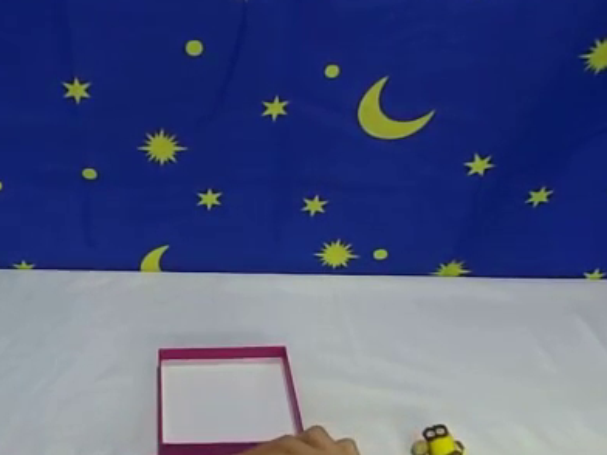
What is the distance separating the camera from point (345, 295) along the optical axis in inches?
31.58

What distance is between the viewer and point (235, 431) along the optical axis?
2.020ft

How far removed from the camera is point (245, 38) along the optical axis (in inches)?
26.49

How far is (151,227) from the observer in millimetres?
782

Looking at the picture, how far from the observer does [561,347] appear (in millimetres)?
768

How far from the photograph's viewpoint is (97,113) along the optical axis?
2.270ft

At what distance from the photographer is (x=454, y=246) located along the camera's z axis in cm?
82.5

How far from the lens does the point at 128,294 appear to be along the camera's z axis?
76.8 cm

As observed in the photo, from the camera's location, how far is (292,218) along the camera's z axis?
2.590 feet
